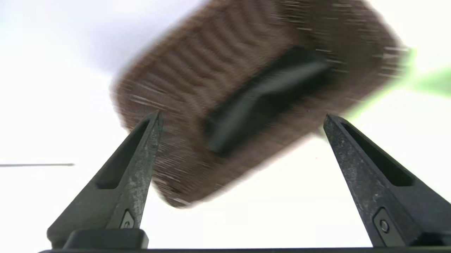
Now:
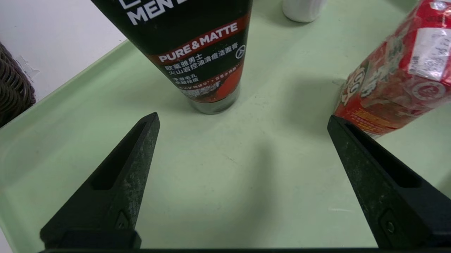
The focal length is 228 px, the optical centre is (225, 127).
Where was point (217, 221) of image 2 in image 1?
out of view
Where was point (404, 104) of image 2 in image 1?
out of view
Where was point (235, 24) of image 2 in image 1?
out of view
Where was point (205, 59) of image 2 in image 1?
out of view
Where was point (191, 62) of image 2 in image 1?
out of view
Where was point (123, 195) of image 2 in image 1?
on the gripper
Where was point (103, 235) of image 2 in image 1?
on the gripper
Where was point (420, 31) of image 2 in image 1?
out of view
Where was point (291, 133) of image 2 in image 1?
out of view
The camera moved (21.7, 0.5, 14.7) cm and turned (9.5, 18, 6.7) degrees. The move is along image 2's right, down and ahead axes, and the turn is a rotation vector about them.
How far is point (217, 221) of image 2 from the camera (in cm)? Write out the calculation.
Same point in image 1: out of view, so can't triangulate
Depth ≈ 16.8 cm
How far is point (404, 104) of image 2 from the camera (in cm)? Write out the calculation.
Same point in image 1: out of view, so can't triangulate
Depth ≈ 11.6 cm
